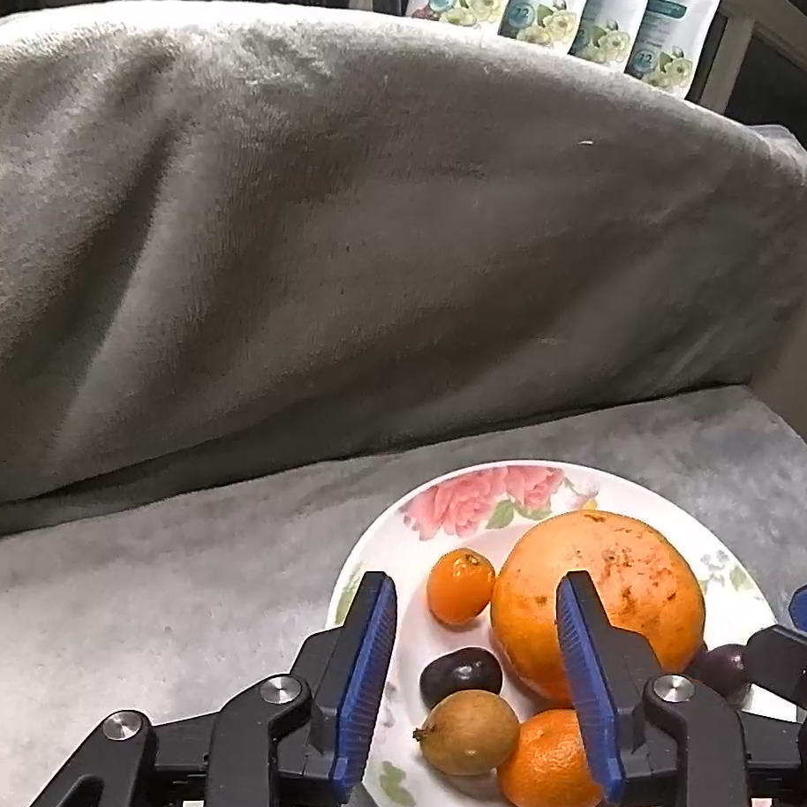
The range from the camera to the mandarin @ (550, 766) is 14 cm.
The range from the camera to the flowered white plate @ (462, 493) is 22 cm.
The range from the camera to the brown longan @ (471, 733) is 14 cm.
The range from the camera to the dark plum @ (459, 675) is 16 cm.
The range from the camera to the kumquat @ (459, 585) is 18 cm.
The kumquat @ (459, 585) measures 3 cm across.
